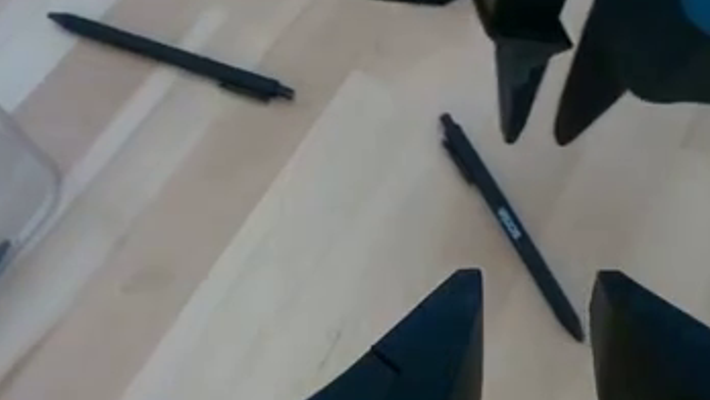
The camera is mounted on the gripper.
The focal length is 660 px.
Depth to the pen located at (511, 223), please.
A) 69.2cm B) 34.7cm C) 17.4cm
B) 34.7cm
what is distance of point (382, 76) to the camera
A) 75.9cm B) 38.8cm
B) 38.8cm
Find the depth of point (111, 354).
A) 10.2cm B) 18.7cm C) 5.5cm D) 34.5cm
D) 34.5cm
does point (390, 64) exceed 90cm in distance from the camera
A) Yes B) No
B) No
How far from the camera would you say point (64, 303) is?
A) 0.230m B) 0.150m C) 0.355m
C) 0.355m
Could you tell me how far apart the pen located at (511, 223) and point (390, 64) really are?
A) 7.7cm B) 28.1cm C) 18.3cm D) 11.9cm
D) 11.9cm
